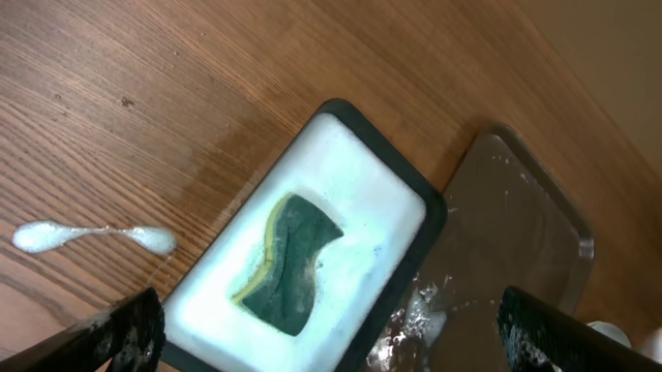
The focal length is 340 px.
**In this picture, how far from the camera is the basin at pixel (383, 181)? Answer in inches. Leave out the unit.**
14.8

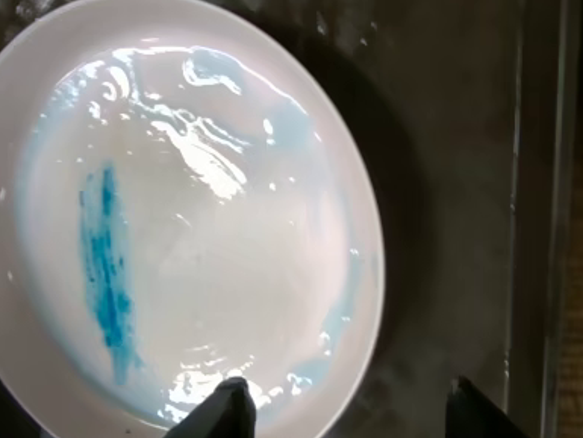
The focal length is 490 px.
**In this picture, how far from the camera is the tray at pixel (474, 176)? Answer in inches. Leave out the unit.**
6.4

